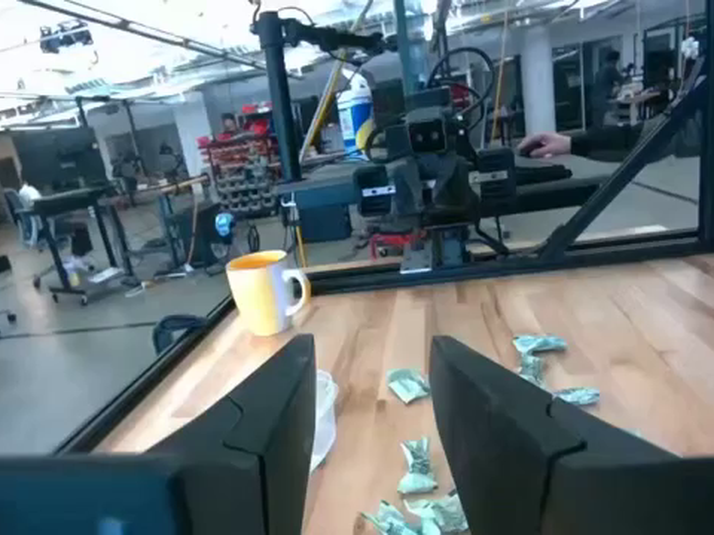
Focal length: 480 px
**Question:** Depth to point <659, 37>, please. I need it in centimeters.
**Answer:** About 338.9 cm from the camera.

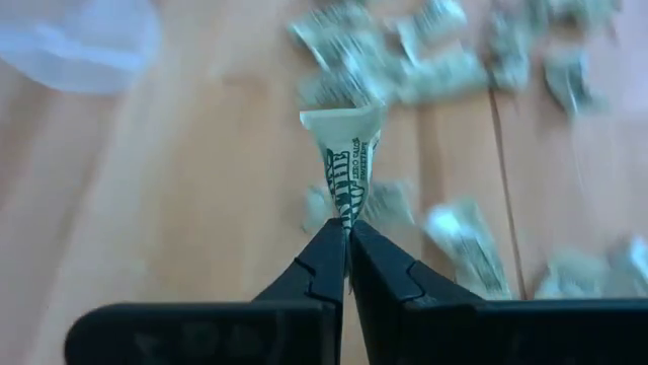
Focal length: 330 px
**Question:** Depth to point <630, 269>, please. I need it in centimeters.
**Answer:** About 14.6 cm from the camera.

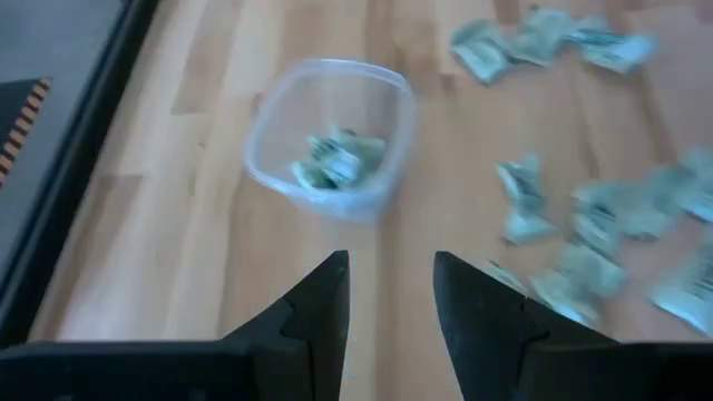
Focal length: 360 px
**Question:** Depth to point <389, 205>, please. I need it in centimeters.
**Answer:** About 22.7 cm from the camera.

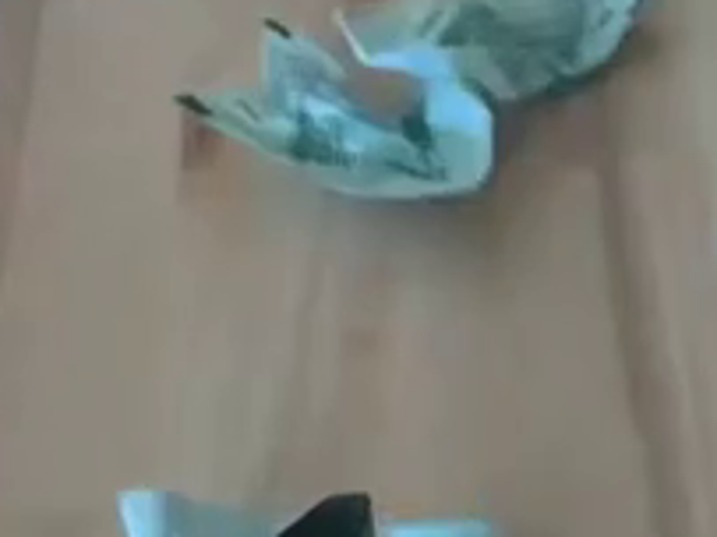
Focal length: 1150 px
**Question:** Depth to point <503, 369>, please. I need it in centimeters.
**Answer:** About 16.5 cm from the camera.

